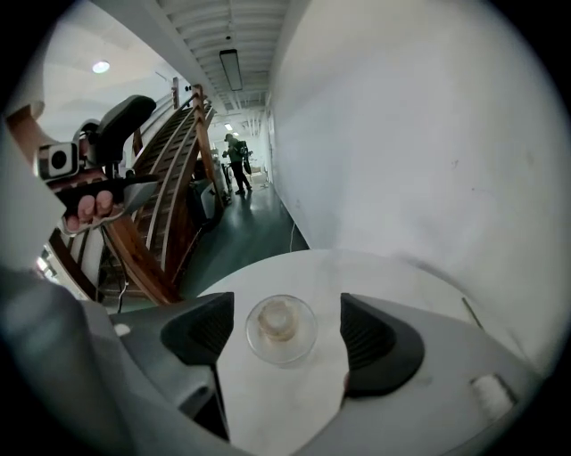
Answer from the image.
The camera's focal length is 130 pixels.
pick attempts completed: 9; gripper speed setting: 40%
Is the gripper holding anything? No, its jaws are open on either side of a small clear round object without clearly gripping it.
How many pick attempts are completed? 9 pick attempts
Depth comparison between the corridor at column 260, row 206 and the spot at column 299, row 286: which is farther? corridor at column 260, row 206
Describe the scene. A gripper with dark jaws is open over a white surface with a small clear round object on it. Beyond it, a corridor with a dark greenish floor runs between a white wall and a wooden staircase-like structure. A person in dark clothes stands farther down the corridor, and someone's fingers grip a device at the left.
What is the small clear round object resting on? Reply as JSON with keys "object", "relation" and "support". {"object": "small clear round object", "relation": "on", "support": "white table"}
